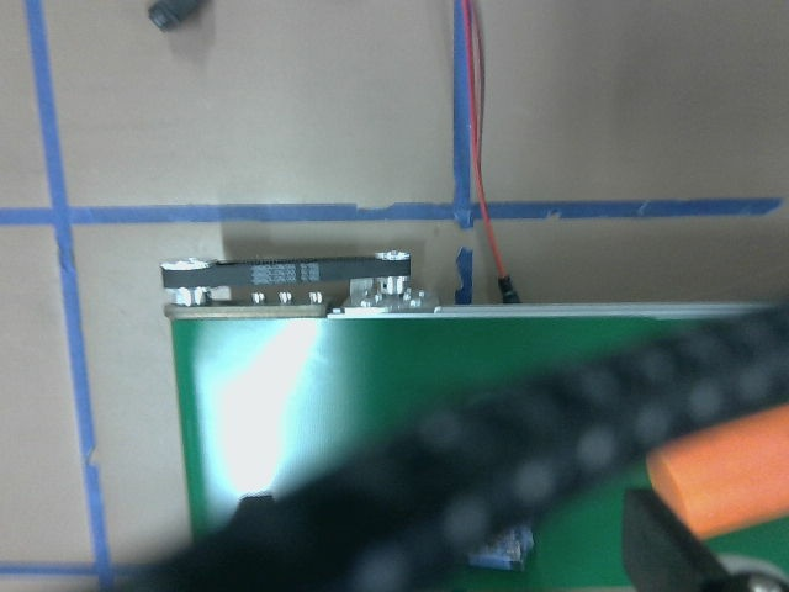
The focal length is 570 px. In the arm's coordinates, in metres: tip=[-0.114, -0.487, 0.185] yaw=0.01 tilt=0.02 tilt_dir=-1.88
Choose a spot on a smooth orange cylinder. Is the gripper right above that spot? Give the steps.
Smooth orange cylinder: pixel (721, 477)
Going straight down, the gripper lands at: (438, 471)
Gap right in the picture ≈ 0.123 m
Gap up in the picture ≈ -0.032 m
Picture right, in the arm's axes = (cos(yaw), sin(yaw)) = (cos(0.01), sin(0.01)) = (1.000, 0.010)
Picture up, in the arm's axes = (-sin(yaw), cos(yaw)) = (-0.010, 1.000)
Move = gap right × picture right + gap up × picture up = 0.123 × (1.000, 0.010) + (-0.032) × (-0.010, 1.000) = (0.123, -0.031) m
Goal = tip + move = (-0.114, -0.487) + (0.123, -0.031) = (0.009, -0.518) m
Distance to move = √(0.123² + (-0.031)²) = 0.127 m
Lined up (within 0.02 m)? 0.127 ≥ 0.02, so no
